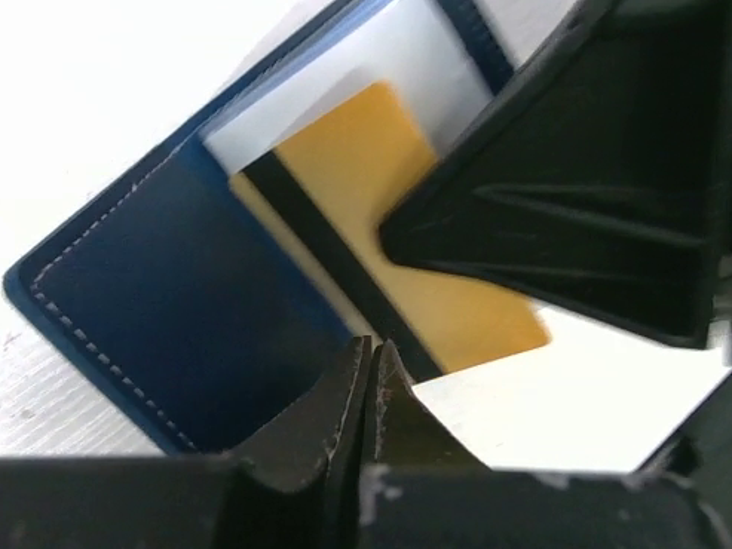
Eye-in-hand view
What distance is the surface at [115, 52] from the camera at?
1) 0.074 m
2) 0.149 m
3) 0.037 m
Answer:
2
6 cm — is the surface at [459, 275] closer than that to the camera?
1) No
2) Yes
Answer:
1
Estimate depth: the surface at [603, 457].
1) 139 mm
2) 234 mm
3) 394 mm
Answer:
2
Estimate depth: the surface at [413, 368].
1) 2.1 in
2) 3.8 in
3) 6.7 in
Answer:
3
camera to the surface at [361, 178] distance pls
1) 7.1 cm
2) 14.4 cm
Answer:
2
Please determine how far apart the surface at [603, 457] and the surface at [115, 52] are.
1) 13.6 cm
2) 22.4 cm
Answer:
2
